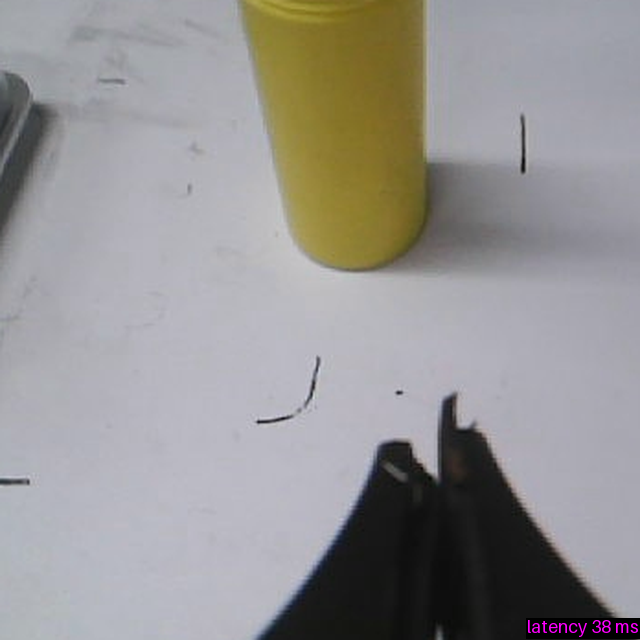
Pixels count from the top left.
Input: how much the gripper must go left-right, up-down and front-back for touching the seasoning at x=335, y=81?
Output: 0.031 meters to the left, 0.022 meters up, 0.199 meters forward
